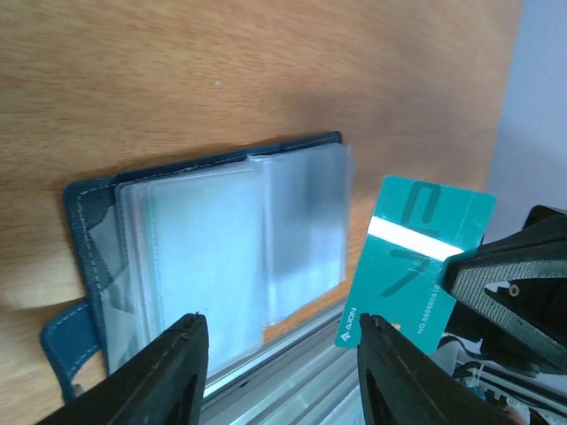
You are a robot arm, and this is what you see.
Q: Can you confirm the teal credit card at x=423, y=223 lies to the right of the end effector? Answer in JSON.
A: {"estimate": true}
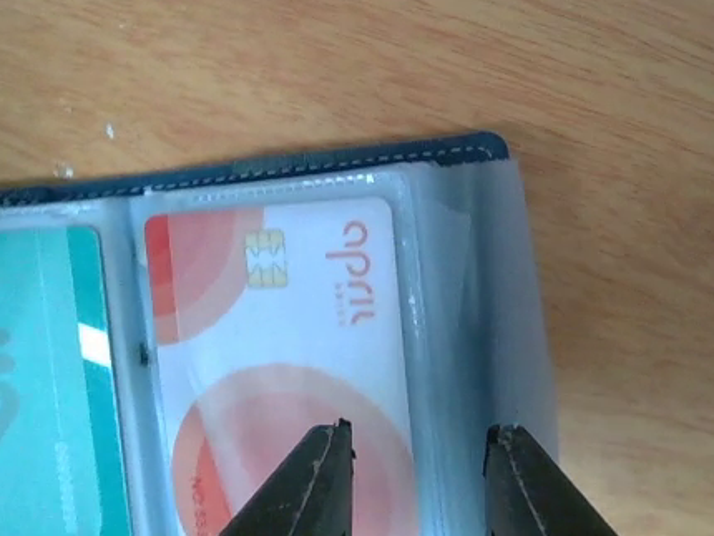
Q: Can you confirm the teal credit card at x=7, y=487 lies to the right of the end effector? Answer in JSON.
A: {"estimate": false}
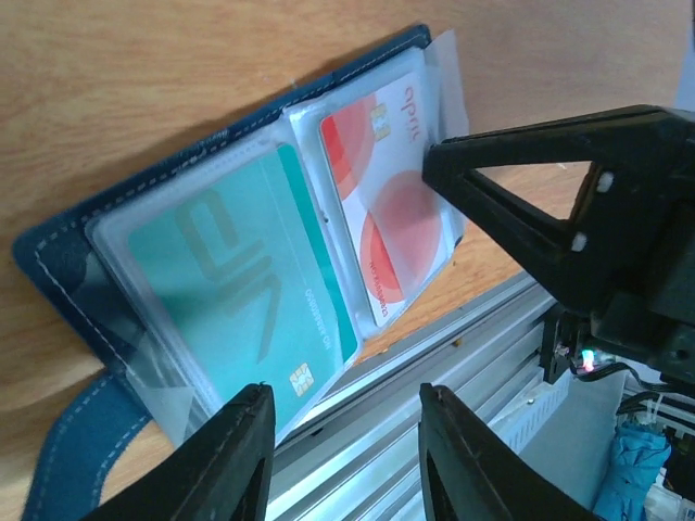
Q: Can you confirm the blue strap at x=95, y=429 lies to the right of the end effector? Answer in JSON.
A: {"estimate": false}
